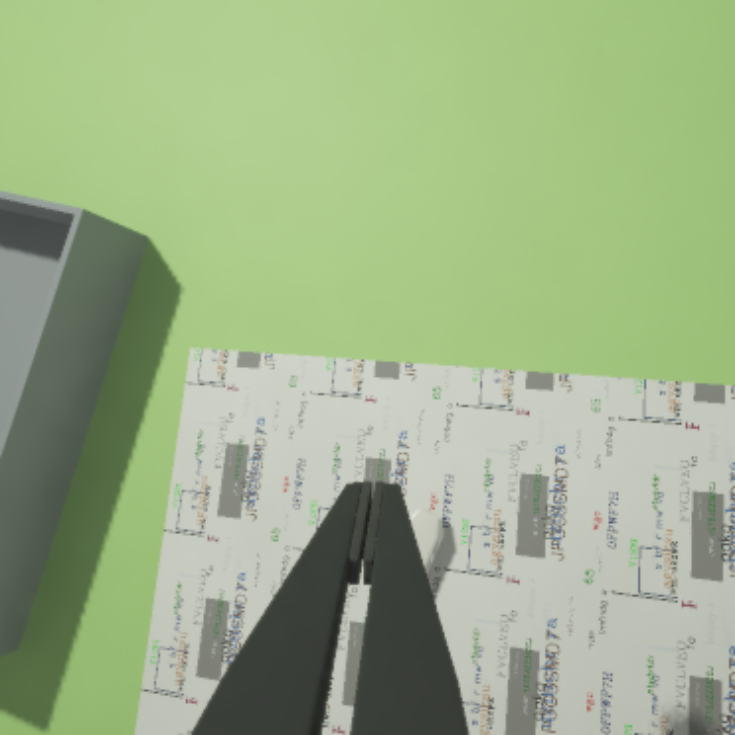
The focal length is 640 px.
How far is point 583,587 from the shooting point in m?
0.227

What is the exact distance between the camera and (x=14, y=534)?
28.8cm

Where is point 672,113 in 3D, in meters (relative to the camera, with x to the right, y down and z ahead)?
(0.124, -0.103, 0.240)

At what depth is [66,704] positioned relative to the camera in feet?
0.986

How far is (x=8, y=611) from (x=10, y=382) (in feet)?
0.323

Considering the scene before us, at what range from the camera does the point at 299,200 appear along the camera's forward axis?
28.7cm

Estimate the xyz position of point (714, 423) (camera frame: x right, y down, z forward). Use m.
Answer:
(0.122, 0.019, 0.217)

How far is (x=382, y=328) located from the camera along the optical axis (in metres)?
0.270

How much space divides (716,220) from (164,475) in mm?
252

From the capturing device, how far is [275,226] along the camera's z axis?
0.289 m

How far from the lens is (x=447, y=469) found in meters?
0.244

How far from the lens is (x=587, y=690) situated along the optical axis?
0.225 meters
